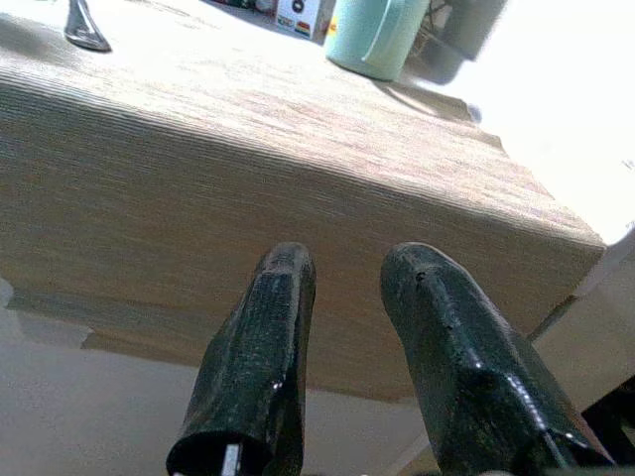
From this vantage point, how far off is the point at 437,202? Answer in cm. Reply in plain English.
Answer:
It's roughly 20.4 centimetres from the lens.
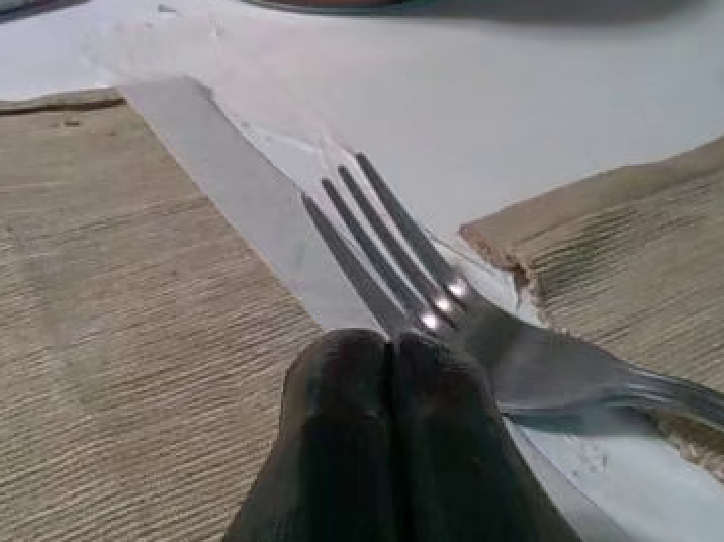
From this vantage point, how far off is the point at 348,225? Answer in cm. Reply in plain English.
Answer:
It's roughly 18.7 centimetres from the lens.
